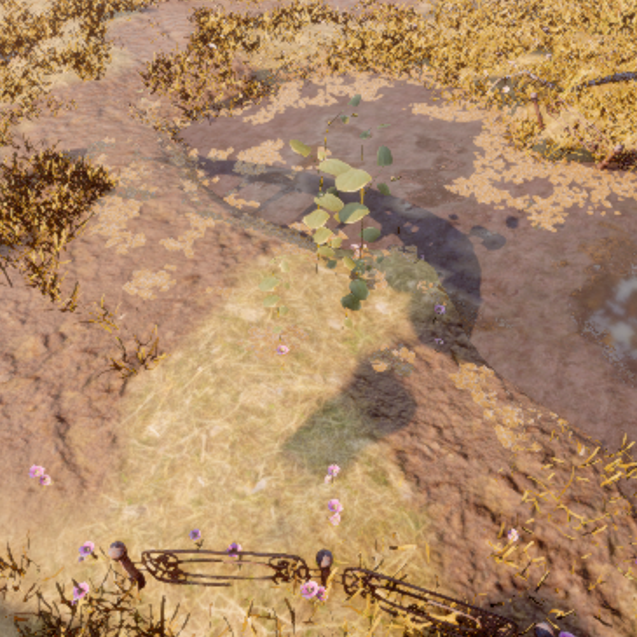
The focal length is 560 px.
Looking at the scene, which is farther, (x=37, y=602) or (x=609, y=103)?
(x=609, y=103)

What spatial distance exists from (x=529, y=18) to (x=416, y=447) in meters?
17.9

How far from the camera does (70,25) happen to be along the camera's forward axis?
1867 cm

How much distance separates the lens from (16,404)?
25.8 feet

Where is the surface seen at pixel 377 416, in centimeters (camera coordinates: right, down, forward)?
(82, 135, 768)

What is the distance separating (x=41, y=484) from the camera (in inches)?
268

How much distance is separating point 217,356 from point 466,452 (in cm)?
379

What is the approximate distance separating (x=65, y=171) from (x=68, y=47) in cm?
643

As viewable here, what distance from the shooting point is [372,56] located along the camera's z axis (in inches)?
678

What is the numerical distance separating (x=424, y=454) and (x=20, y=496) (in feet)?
16.6

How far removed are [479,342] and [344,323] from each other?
7.33 feet

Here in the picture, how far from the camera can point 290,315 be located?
9077mm

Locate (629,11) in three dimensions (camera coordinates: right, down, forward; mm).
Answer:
(9433, -9306, 16823)

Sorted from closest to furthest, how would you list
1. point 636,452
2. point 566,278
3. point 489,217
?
1. point 636,452
2. point 566,278
3. point 489,217

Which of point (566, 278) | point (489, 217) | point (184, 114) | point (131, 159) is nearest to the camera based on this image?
point (566, 278)

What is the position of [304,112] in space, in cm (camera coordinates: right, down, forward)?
(-37, -561, 1531)

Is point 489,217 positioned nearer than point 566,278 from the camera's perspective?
No

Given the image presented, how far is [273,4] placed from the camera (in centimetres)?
2043

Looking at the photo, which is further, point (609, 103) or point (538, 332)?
point (609, 103)

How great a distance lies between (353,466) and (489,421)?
6.98ft

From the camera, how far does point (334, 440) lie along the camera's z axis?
23.7 ft

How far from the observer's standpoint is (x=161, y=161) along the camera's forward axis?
12930 mm

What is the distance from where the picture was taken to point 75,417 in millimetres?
7629
